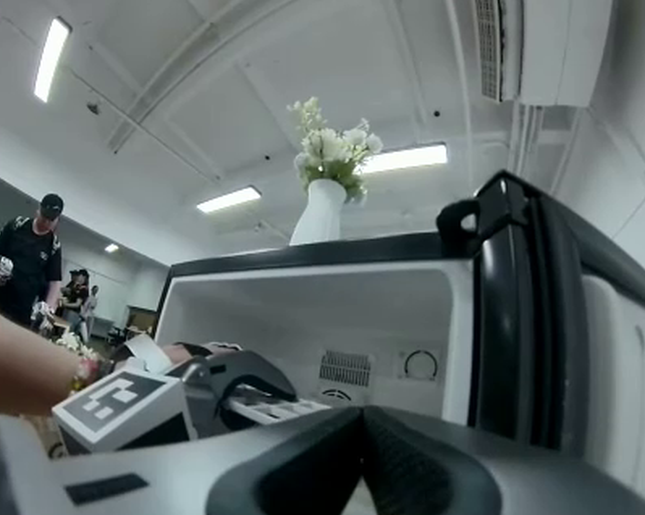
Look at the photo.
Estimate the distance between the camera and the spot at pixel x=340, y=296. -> 0.21 metres
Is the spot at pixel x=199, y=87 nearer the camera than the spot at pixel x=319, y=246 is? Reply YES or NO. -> NO
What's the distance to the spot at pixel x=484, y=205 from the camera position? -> 0.10 metres
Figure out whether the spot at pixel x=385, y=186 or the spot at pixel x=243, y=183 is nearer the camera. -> the spot at pixel x=385, y=186
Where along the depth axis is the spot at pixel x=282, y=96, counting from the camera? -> 2.35 metres
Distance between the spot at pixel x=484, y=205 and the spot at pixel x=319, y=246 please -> 0.13 metres
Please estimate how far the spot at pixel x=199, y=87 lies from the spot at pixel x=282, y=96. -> 0.98 metres
